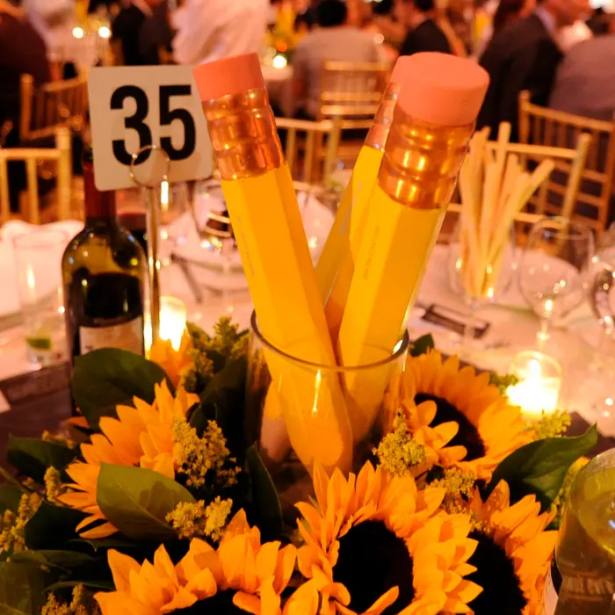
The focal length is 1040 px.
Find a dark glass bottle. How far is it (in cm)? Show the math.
Position in the image: (103, 278)
Edge pixels: (90, 150), (106, 347)
Size in pixels = sqrt((106 - 90)**2 + (347 - 150)**2) = 198 px
Physical size ~ 20.2 cm
Distance from the camera = focal length * physical size / size in pixels = 1040 * 20.2 / 198 = 106.1 cm
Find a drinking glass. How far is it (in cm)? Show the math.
Position in the image: (309, 412)
Edge pixels: (251, 442), (406, 358)
Size in pixels = sqrt((406 - 251)**2 + (442 - 358)**2) = 176 px
Physical size ~ 14.2 cm
Distance from the camera = focal length * physical size / size in pixels = 1040 * 14.2 / 176 = 83.9 cm
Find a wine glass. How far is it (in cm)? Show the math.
Position in the image: (480, 278)
Edge pixels: (467, 350), (513, 225)
Size in pixels = sqrt((513 - 467)**2 + (350 - 225)**2) = 133 px
Physical size ~ 16.6 cm
Distance from the camera = focal length * physical size / size in pixels = 1040 * 16.6 / 133 = 129.8 cm
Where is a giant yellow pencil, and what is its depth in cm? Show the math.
Position in the image: (275, 257)
Edge pixels: (226, 61), (331, 468)
Size in pixels = sqrt((331 - 226)**2 + (468 - 61)**2) = 420 px
Physical size ~ 32.2 cm
Distance from the camera = focal length * physical size / size in pixels = 1040 * 32.2 / 420 = 79.7 cm
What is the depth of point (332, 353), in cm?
82.6
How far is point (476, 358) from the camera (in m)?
1.281
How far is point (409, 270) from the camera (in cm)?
79.1
